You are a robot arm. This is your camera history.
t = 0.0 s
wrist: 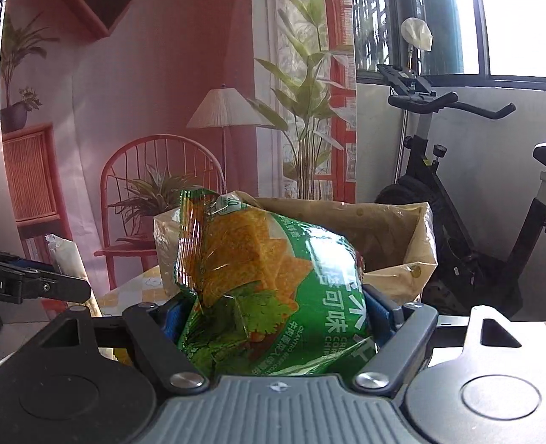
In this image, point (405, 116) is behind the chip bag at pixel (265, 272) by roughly 124.3 cm.
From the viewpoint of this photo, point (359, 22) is 138.1 cm away.
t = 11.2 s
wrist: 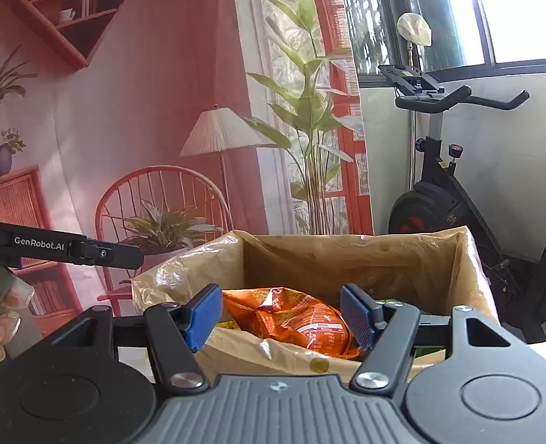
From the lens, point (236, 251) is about 42.1 cm away.
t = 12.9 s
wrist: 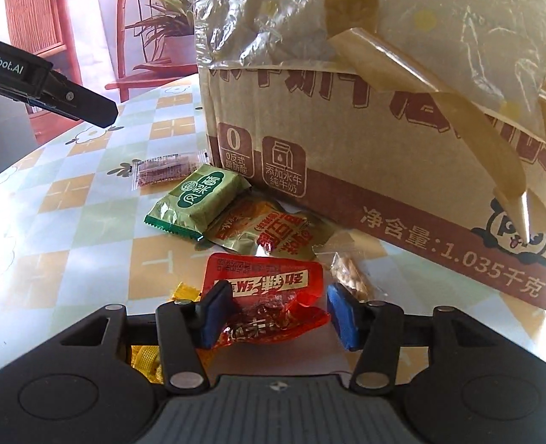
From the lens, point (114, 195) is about 25.5 cm away.
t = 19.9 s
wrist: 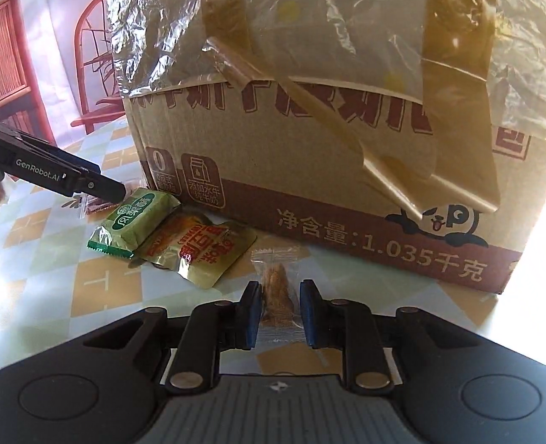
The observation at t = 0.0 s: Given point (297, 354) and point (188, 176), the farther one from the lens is point (188, 176).
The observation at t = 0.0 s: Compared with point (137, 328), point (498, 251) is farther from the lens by 95.2 cm.
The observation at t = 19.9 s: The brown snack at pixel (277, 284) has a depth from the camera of 13.1 cm.
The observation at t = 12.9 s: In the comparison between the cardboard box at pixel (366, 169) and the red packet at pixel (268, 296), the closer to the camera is the red packet.
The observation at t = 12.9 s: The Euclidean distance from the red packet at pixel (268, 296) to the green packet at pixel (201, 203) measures 10.8 cm.
